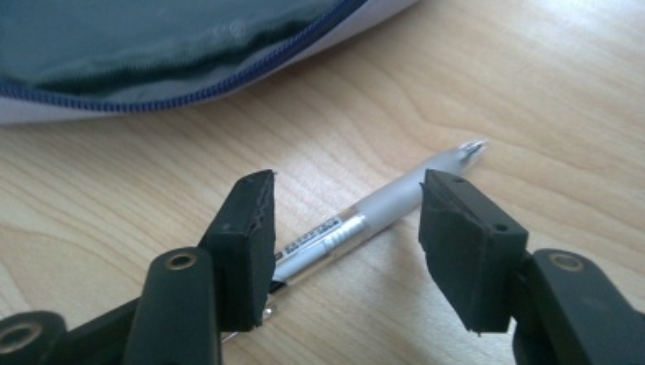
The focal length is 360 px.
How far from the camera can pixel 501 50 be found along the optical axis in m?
0.15

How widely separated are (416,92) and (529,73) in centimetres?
4.9

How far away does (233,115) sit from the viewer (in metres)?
0.14

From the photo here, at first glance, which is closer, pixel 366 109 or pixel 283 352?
pixel 283 352

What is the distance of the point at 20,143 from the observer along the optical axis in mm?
131

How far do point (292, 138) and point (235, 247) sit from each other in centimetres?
7.2

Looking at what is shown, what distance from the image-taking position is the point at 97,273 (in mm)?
113

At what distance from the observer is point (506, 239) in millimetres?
67

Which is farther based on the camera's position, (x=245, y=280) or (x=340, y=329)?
(x=340, y=329)

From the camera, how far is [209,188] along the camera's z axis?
12.6 cm

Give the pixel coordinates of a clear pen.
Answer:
[373, 216]

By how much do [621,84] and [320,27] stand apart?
12.8 centimetres

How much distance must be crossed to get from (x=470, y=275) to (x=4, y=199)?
15.0 cm

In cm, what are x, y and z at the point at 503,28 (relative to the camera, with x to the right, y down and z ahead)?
(7.9, -6.8, 15.6)

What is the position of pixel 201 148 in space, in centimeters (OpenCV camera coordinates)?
(-4.5, -1.3, 13.2)

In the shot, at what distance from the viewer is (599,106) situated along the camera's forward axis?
0.465 feet

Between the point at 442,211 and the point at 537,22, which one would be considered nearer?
the point at 442,211

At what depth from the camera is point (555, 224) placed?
12.3 centimetres
